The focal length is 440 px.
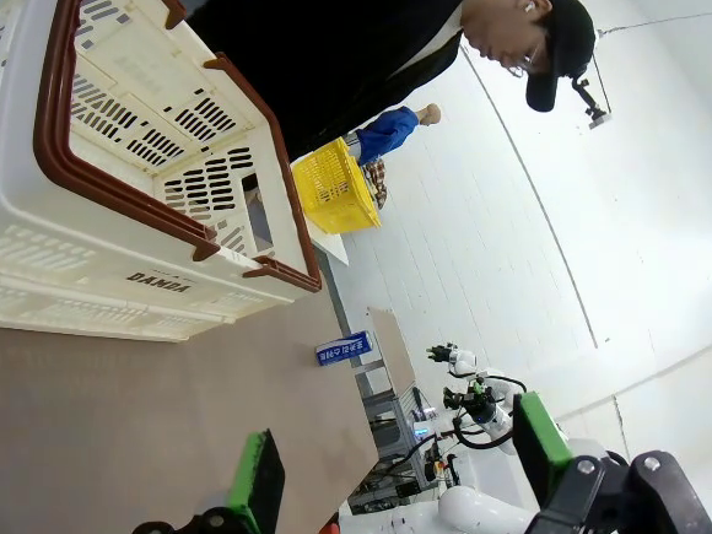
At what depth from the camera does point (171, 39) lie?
37.6 centimetres

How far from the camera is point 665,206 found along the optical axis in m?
3.998

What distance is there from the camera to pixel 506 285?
15.159 ft

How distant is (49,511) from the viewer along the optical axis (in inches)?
9.97

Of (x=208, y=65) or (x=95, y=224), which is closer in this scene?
(x=95, y=224)

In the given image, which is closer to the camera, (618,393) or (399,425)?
(399,425)

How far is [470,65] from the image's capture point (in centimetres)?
514.8

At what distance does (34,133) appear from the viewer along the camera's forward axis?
150 millimetres

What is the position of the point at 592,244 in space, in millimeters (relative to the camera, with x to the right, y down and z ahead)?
(2553, -267, 4332)

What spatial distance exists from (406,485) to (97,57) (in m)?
2.982

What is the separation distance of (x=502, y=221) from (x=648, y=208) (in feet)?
5.562

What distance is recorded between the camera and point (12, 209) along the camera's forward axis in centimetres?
16.1

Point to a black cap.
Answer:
(564, 31)

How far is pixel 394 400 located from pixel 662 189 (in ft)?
12.499

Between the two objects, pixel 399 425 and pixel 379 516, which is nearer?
pixel 379 516

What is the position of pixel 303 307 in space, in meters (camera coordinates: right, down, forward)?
(-0.125, 0.096, 1.049)

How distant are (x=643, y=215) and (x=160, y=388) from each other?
5.010 metres

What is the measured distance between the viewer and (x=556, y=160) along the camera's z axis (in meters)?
4.590
